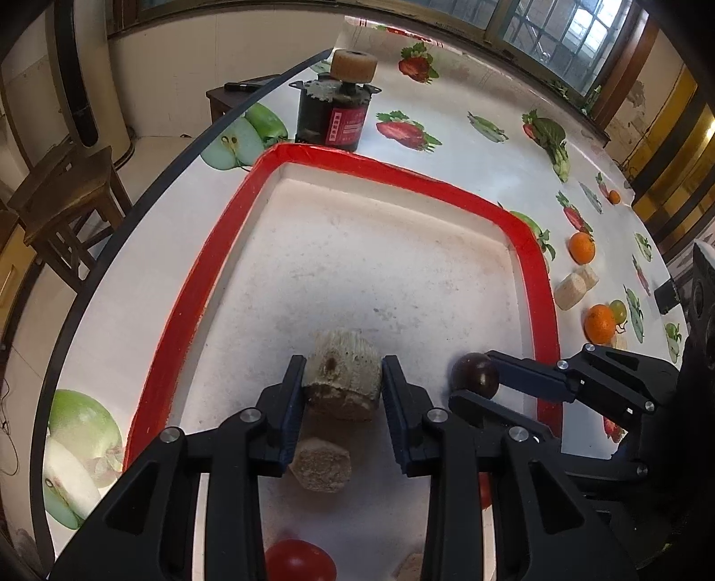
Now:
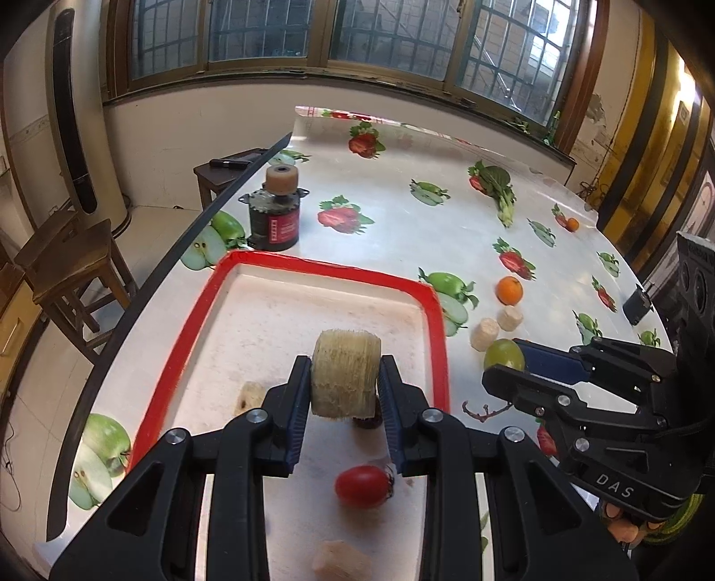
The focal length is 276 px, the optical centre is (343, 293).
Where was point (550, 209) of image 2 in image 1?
[595, 176]
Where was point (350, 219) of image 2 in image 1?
[414, 136]
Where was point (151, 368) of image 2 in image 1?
[148, 313]
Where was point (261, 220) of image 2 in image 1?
[318, 113]
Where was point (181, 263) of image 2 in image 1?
[202, 160]
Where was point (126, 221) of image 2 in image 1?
[129, 152]
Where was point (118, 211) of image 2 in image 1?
[121, 142]
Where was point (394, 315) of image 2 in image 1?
[484, 252]
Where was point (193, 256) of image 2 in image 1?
[219, 152]
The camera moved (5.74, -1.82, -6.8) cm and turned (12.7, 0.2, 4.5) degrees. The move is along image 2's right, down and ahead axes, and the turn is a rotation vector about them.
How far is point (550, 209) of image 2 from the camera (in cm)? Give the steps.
In image 1: (595, 176)
Lens distortion: too large to triangulate
Estimated depth: about 54.0 cm
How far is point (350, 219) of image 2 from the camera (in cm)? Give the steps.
In image 1: (414, 136)
Lens distortion: too large to triangulate
Estimated depth: about 36.4 cm
